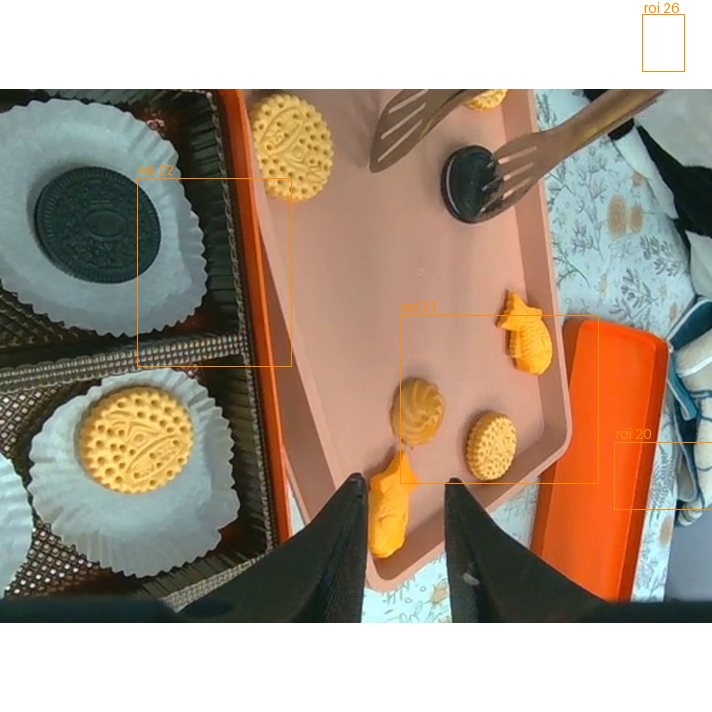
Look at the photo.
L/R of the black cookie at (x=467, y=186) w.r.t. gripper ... Right.
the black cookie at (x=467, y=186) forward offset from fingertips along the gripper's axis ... 273 mm.
